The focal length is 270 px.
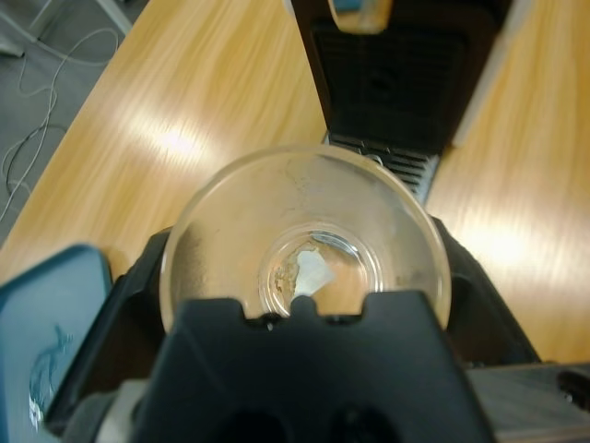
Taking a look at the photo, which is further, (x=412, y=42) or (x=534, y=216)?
(x=534, y=216)

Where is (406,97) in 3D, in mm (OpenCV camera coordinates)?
(58, -78, 150)

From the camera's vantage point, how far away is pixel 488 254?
0.613ft

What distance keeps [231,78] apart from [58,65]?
7.426ft

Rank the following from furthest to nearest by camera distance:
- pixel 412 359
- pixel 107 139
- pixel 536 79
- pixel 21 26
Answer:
pixel 21 26 → pixel 107 139 → pixel 536 79 → pixel 412 359

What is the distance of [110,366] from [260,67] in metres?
0.296

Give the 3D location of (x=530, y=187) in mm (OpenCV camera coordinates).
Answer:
(161, -36, 191)

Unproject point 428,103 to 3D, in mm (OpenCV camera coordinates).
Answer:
(70, -74, 150)

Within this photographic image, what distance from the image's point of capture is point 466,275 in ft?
0.271

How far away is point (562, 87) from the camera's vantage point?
203mm

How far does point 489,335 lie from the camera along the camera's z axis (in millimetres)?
74

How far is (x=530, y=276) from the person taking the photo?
0.178m

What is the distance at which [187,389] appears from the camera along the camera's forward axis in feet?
0.145

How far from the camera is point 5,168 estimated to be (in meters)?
1.559

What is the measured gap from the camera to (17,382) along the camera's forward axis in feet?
0.820

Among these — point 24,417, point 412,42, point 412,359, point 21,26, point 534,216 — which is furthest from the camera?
point 21,26

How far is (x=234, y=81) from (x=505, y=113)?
9.73 inches

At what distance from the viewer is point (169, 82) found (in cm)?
30.6

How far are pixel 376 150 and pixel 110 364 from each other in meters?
0.192

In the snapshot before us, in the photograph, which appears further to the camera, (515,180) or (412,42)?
(515,180)

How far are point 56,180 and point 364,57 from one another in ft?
1.171

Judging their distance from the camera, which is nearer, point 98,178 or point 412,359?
point 412,359

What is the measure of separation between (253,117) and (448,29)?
19.3 cm
